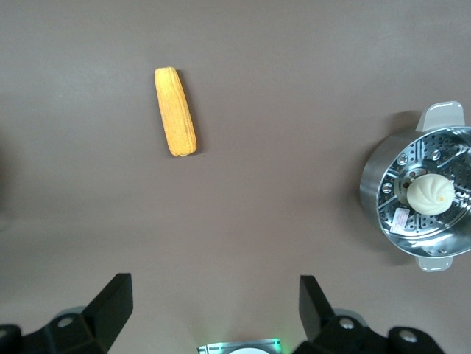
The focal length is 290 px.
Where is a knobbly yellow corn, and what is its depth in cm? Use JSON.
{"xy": [177, 122], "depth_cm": 49.4}
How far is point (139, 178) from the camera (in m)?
0.566
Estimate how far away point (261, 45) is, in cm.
49.9
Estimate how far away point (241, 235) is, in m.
0.595
